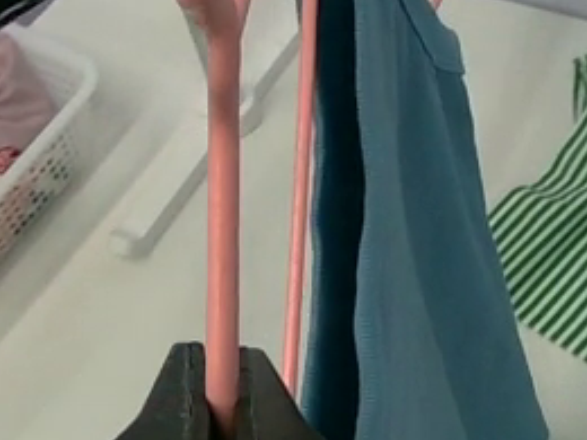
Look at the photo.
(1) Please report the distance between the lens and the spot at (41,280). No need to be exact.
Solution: about 81 cm
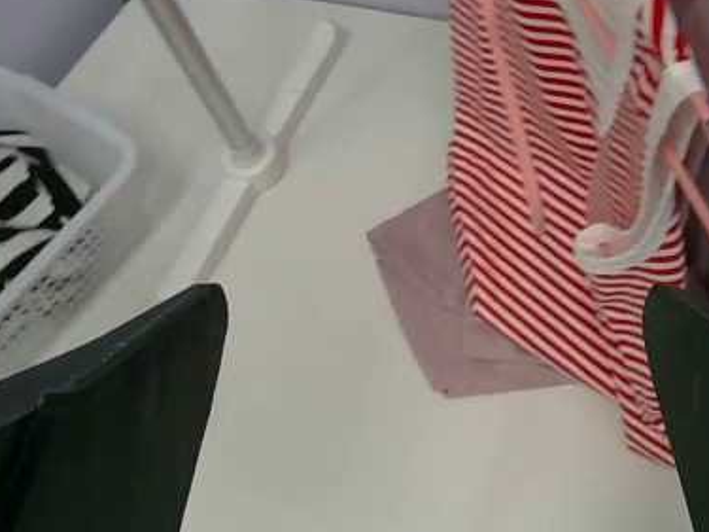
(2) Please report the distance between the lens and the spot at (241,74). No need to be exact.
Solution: about 83 cm
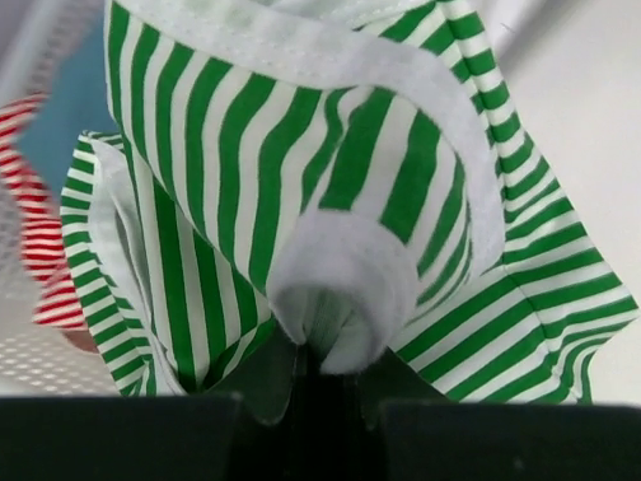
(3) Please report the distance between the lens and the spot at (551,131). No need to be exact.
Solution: about 47 cm
